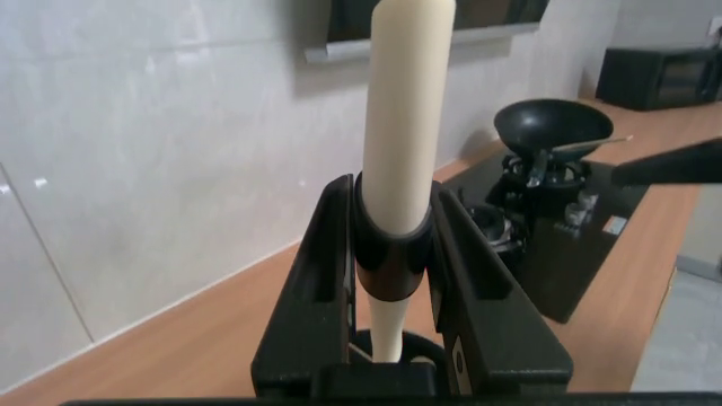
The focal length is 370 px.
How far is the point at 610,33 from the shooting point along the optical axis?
5.844 feet

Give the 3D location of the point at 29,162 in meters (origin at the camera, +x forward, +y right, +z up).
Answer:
(0.454, -0.414, 0.056)

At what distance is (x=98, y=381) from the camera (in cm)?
48.8

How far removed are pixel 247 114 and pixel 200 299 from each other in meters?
0.335

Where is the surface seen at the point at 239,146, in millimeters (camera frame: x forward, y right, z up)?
(660, -217, 111)

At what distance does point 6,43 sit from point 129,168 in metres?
0.190

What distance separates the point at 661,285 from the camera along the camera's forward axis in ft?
2.038

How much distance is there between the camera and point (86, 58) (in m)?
0.461

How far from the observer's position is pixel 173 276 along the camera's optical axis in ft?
2.122

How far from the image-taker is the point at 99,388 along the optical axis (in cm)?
47.9

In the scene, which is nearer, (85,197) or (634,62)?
(85,197)

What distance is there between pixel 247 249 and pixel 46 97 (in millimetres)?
405

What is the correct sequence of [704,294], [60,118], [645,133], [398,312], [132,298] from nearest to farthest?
[398,312]
[60,118]
[132,298]
[645,133]
[704,294]

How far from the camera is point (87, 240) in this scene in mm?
531

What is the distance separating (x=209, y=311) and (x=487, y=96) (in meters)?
0.980

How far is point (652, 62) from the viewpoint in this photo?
141.6 centimetres

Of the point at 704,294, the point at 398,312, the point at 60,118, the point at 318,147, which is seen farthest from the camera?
the point at 704,294

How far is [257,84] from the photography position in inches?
25.46

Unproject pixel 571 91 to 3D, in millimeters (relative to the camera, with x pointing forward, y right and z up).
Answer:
(1644, 952, 522)

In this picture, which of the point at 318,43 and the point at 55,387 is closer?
the point at 55,387

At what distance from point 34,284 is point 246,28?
0.489 meters

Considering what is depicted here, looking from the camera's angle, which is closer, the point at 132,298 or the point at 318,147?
the point at 132,298

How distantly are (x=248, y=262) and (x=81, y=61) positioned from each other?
1.441 ft
